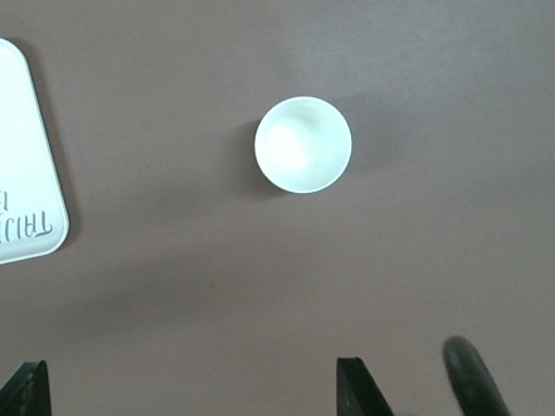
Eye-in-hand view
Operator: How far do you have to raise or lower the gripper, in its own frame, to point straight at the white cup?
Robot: 6.8 centimeters up
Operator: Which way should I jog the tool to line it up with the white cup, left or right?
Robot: Right
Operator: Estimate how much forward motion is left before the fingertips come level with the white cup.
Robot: 30.1 centimeters
